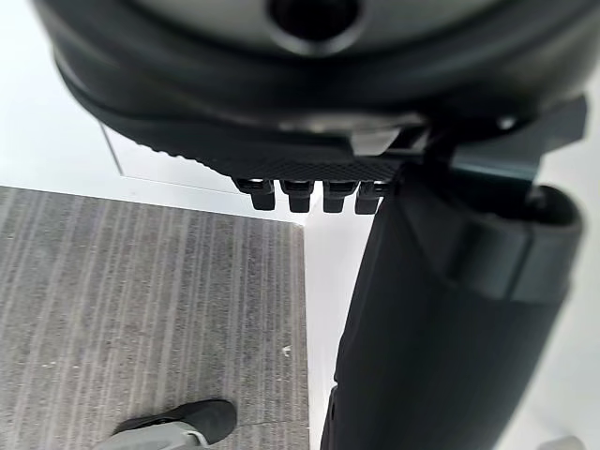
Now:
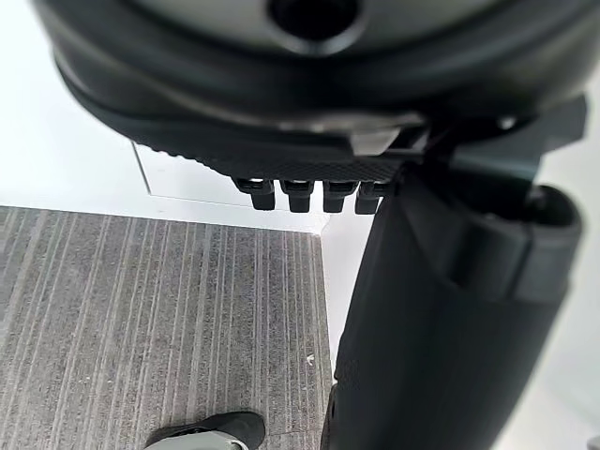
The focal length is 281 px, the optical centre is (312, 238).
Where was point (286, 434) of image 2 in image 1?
[257, 425]
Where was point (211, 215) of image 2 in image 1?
[189, 199]
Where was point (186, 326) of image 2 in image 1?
[158, 313]
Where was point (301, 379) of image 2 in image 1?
[276, 370]
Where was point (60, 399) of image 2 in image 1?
[23, 383]
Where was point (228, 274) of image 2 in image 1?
[205, 261]
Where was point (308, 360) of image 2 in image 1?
[284, 351]
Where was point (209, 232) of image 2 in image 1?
[187, 218]
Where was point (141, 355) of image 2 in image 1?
[109, 341]
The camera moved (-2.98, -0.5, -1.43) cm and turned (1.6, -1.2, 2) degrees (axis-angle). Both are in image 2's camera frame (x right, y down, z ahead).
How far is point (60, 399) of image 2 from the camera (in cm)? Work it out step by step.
Match in image 1: (23, 383)
Lens distortion: too large to triangulate
Estimated depth ≈ 46.6 cm
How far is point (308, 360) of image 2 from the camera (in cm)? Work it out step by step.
Match in image 1: (284, 351)
Lens distortion: small
Without the rotation = (284, 351) rotated by (-1.6, 1.2, -2) degrees = (294, 361)
Disparity in x = 294 − 308 = -14 px
Pixels from centre = 294 − 312 = -18 px
Depth = (focal length × move right − pixels from centre × move ahead) ÷ disparity = (281 × (-2.98) − (-18) × (-1.43)) ÷ (-14) = (-837.38 − 25.74) ÷ (-14) = -863.12 ÷ (-14) = 61.7 cm
